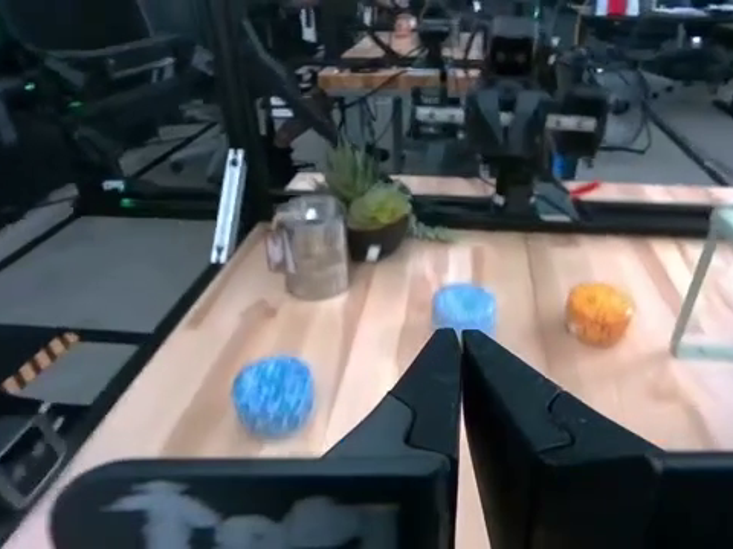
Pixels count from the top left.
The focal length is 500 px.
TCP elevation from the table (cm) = 24.9
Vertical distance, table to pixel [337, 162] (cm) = 10.5
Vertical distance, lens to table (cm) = 32.4
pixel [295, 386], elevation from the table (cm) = 3.8
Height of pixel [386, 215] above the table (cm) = 6.1
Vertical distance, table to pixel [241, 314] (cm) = 0.0
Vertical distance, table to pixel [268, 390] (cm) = 4.0
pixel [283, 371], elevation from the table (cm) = 4.0
